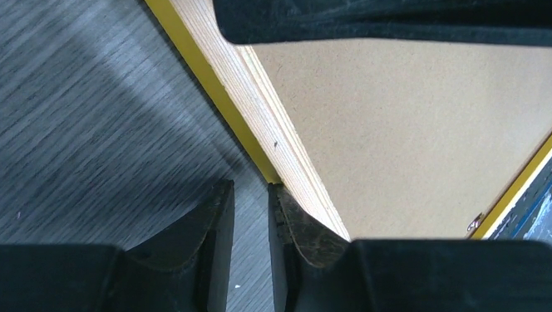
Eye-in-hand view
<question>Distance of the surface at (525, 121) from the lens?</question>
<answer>32.9 centimeters</answer>
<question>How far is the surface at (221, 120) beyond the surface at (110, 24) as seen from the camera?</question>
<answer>3.7 centimeters</answer>
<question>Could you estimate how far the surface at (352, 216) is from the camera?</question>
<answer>21.0 centimeters</answer>
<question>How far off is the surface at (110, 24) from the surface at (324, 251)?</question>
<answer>8.5 centimeters</answer>
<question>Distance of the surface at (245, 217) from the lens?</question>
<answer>16.4 centimeters</answer>
